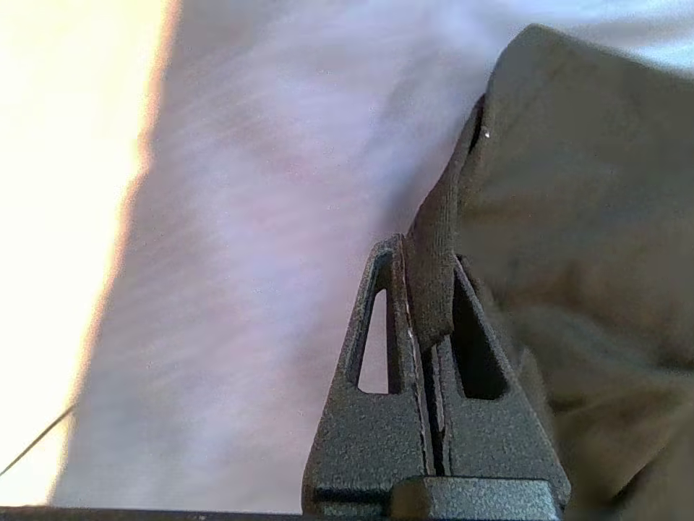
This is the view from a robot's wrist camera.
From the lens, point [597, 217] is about 17 centimeters away.
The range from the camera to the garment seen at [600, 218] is 17 centimeters.
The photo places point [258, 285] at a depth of 16 centimeters.
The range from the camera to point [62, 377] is 17 centimeters.
